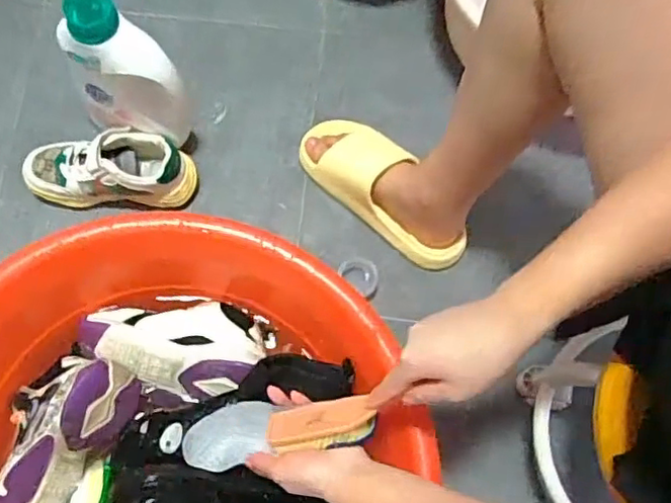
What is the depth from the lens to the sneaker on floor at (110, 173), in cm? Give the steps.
Opposite edges: (21, 168), (197, 169)
Actual size parallel to the image plane ≈ 22.6 cm
Size in the image = √((197 - 21)² + (169 - 168)²) = 176 px
Focal length ≈ 620 px
Distance from the camera = focal length × actual size / size in the image = 620 × 22.6 / 176 = 79.6 cm
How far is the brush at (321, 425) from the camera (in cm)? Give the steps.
Opposite edges: (265, 432), (376, 418)
Actual size parallel to the image plane ≈ 10.1 cm
Size in the image = √((376 - 265)² + (432 - 418)²) = 112 px
Distance from the camera = focal length × actual size / size in the image = 620 × 10.1 / 112 = 55.9 cm
